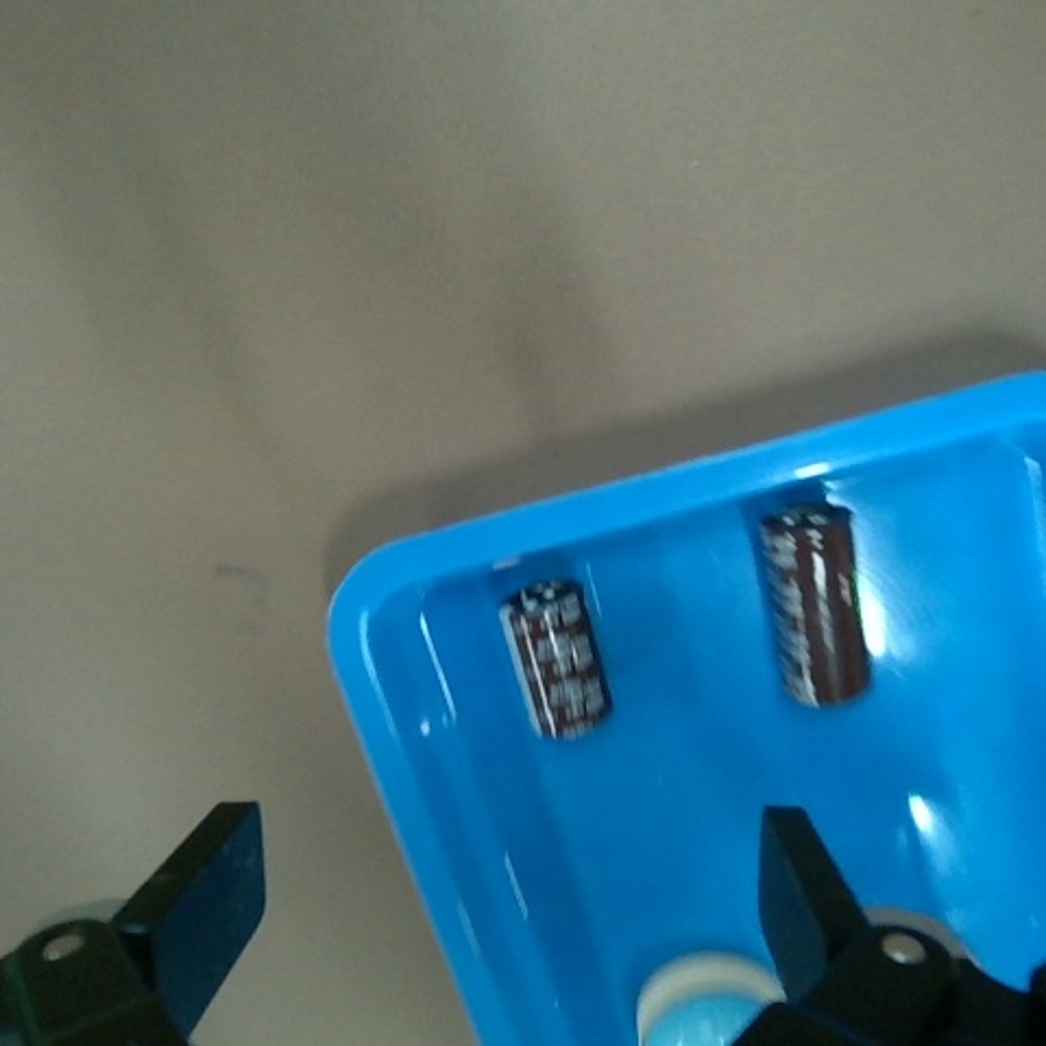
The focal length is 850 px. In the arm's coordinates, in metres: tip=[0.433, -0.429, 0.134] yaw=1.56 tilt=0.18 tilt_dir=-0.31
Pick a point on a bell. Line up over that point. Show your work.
Bell: at (711, 1007)
Going straight down, the gripper lands at: (550, 636)
Gap right in the picture ≈ 0.057 m
Gap up in the picture ≈ -0.150 m
Picture right, in the arm's axes = (cos(yaw), sin(yaw)) = (cos(1.56), sin(1.56)) = (0.011, 1.000)
Picture up, in the arm's axes = (-sin(yaw), cos(yaw)) = (-1.000, 0.011)
Move = gap right * picture right + gap up * picture up = 0.057 * (0.011, 1.000) + (-0.150) * (-1.000, 0.011) = (0.151, 0.055) m
Goal = tip + move = (0.433, -0.429) + (0.151, 0.055) = (0.584, -0.374) m
Length of the move = sqrt(0.151^2 + 0.055^2) = 0.161 m
Lined up already (within 0.02 m)? 0.161 >= 0.02, so no
